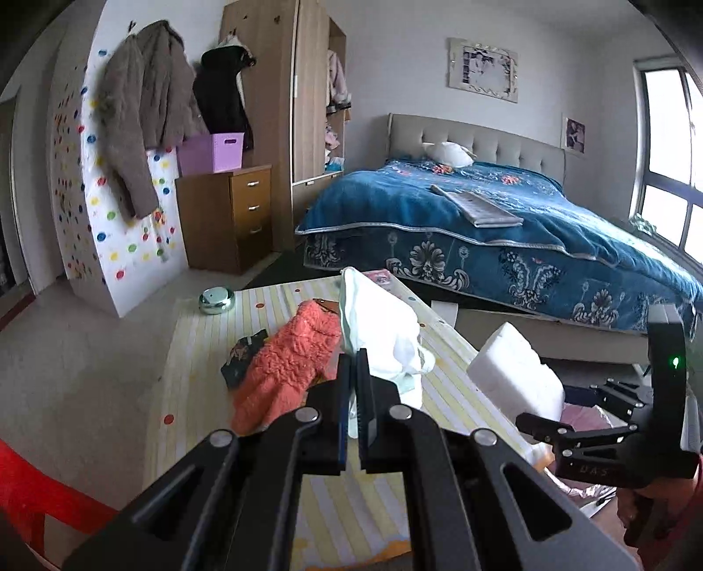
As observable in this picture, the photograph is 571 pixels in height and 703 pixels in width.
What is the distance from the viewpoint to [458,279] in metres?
0.649

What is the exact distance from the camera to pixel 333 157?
229.9 cm

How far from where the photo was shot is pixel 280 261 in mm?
1571

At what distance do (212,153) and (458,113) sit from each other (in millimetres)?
2161

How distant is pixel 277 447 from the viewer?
6.3 cm

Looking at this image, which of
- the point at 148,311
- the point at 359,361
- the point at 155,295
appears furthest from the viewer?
the point at 155,295

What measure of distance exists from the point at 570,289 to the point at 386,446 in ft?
2.549

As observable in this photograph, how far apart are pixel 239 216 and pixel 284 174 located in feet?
1.277

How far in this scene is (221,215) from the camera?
126.2 cm

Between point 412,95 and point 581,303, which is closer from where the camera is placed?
point 581,303

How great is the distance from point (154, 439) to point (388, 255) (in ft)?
2.005

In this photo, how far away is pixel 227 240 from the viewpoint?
132.9 centimetres

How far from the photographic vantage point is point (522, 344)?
0.203 m

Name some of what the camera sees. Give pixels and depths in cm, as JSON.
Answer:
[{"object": "silver tin", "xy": [216, 301], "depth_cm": 41.1}, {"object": "dark wrapper", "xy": [240, 356], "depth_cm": 30.0}, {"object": "striped table", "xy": [211, 352], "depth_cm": 33.8}, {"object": "bed", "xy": [505, 233], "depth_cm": 55.3}]

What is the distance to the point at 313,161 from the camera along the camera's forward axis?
1.729 m

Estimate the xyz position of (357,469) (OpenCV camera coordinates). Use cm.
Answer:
(0.6, 15.8, 21.1)

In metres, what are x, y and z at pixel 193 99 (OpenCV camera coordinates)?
(-0.877, -1.101, 1.021)

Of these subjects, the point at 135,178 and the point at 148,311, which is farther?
the point at 148,311
